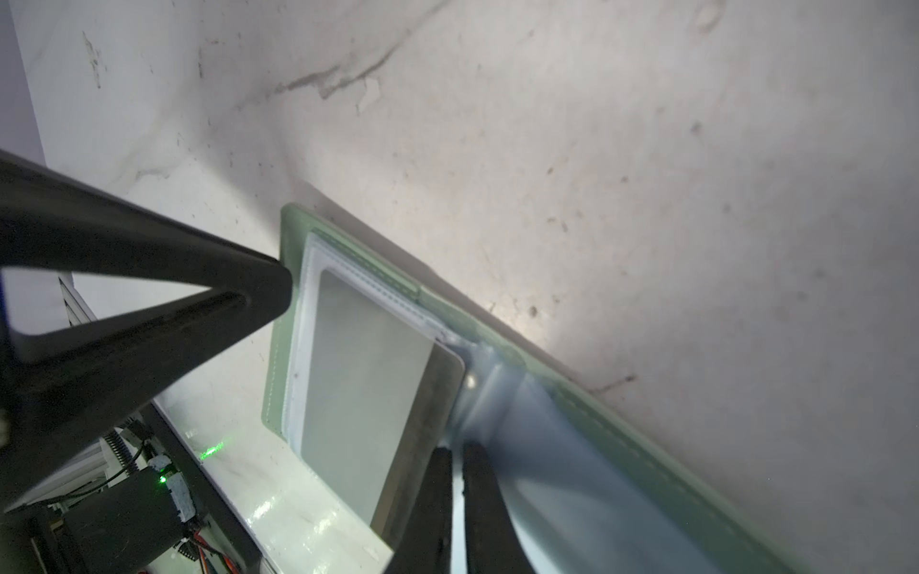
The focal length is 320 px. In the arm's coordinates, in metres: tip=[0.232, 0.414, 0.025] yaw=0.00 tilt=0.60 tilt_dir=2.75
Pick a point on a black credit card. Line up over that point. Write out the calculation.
Black credit card: pixel (368, 387)
Going straight down, the gripper lands at: (465, 451)
Offset right in the picture: about -0.039 m
Offset up in the picture: about 0.009 m
Picture right, in the arm's axes = (cos(yaw), sin(yaw)) = (cos(0.00), sin(0.00)) = (1.000, 0.000)
Picture up, in the arm's axes = (-sin(yaw), cos(yaw)) = (0.000, 1.000)
Move = offset right * picture right + offset up * picture up = -0.039 * (1.000, 0.000) + 0.009 * (0.000, 1.000) = (-0.039, 0.009) m
New position = tip + move = (0.232, 0.414) + (-0.039, 0.009) = (0.193, 0.423) m
Length of the move = sqrt((-0.039)^2 + 0.009^2) = 0.040 m
Lined up already (within 0.02 m)? 0.040 >= 0.02, so no
